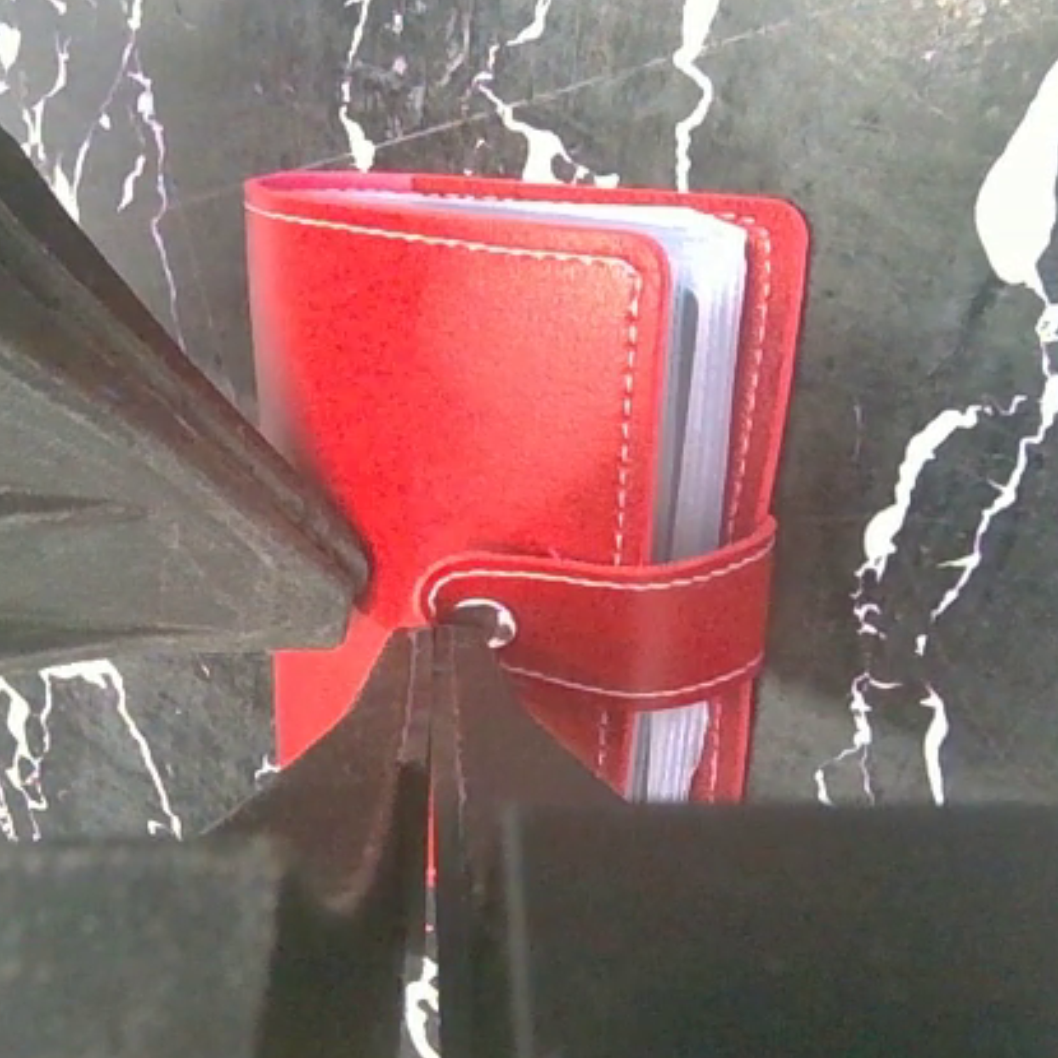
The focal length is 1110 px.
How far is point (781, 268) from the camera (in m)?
0.14
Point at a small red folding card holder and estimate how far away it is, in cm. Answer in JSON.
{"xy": [460, 330], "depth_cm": 13.8}
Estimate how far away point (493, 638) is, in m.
0.15
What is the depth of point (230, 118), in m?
0.18
